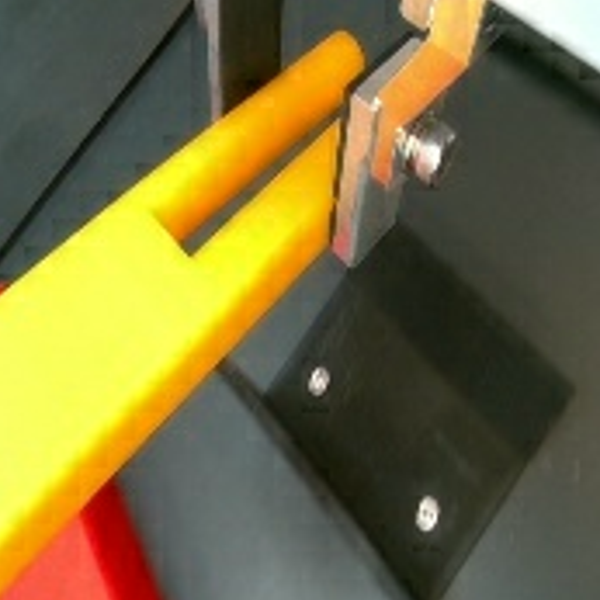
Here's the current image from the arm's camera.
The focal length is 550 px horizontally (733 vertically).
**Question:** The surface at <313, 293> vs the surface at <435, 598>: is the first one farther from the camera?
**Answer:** yes

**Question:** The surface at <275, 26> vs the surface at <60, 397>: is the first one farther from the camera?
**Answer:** yes

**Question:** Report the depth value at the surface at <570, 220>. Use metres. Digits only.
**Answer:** 0.304

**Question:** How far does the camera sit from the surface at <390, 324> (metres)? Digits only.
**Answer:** 0.306

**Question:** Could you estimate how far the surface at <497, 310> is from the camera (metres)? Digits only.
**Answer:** 0.300

